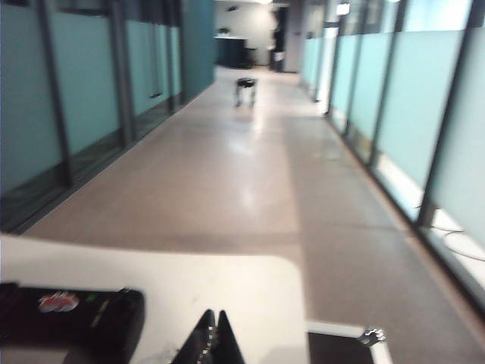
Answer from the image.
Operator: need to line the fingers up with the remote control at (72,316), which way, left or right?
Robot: left
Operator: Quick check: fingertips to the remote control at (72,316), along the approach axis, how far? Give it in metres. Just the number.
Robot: 0.209
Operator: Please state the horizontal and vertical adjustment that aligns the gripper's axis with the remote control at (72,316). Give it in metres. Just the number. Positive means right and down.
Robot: [-0.210, 0.283]
